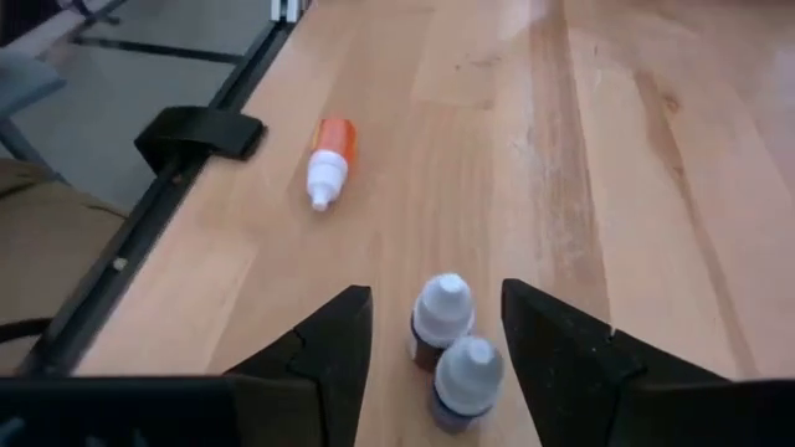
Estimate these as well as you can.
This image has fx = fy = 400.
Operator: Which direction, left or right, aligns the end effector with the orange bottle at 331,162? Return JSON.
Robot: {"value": "left"}
